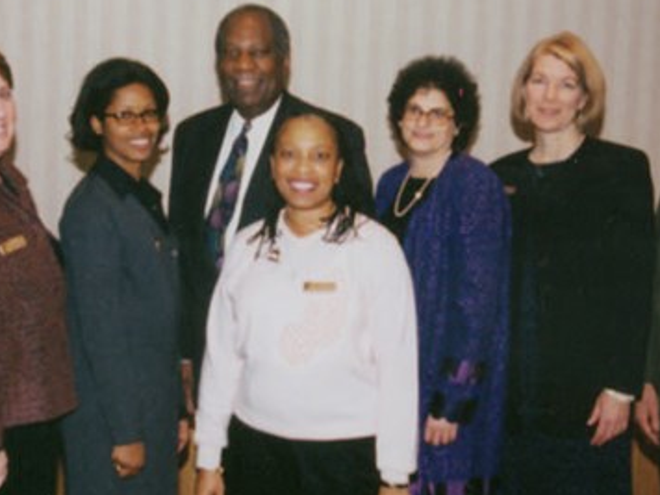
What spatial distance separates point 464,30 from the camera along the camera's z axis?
3706 mm

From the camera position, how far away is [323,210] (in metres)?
2.13

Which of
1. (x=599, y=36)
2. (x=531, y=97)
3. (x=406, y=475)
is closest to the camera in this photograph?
(x=406, y=475)

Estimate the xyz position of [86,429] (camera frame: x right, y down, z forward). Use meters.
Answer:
(-0.61, 0.46, 2.22)

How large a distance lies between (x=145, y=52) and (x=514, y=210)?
1.79m

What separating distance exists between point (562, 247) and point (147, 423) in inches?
46.3

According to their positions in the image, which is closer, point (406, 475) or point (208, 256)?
point (406, 475)

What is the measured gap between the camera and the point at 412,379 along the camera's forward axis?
2.08 meters

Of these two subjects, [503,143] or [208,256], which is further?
[503,143]

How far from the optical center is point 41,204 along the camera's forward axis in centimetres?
358

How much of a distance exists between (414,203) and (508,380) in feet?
1.81

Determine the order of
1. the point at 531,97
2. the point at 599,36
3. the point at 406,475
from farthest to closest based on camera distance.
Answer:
the point at 599,36 → the point at 531,97 → the point at 406,475

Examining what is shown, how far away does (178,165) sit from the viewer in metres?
2.83

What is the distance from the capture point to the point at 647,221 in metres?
2.43

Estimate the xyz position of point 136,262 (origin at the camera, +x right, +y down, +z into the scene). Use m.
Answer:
(-0.49, 0.04, 2.22)

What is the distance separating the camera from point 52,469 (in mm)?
2144

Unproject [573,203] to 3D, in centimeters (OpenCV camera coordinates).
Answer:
(64, -12, 240)

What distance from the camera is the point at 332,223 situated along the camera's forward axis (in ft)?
6.92

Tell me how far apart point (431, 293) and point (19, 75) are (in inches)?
82.2

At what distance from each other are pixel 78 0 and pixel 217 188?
50.5 inches

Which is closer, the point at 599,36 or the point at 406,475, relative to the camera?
the point at 406,475

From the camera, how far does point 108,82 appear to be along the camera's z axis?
7.37 ft

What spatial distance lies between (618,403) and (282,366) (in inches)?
37.4
